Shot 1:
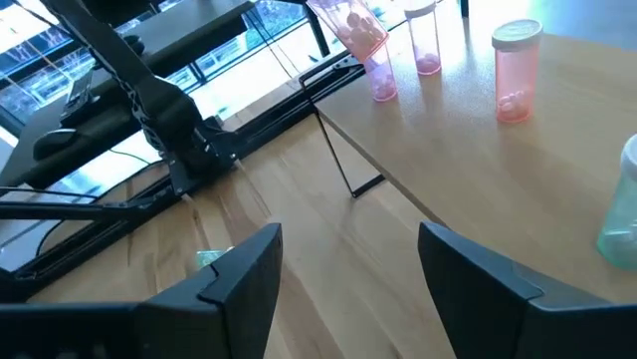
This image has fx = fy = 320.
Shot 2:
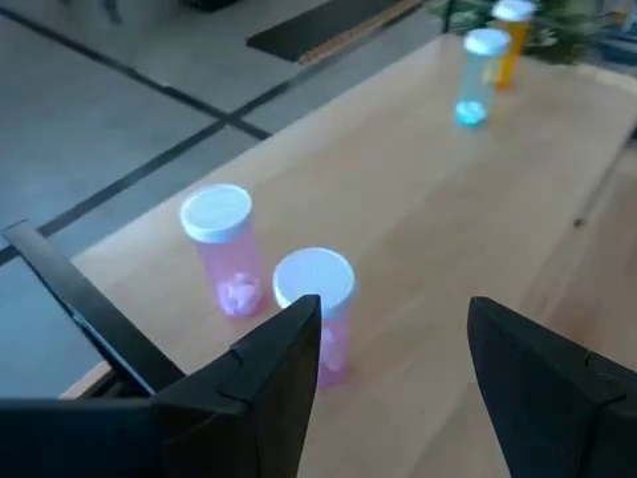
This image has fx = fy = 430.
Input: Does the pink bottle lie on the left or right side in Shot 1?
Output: right
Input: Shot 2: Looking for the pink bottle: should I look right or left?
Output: left
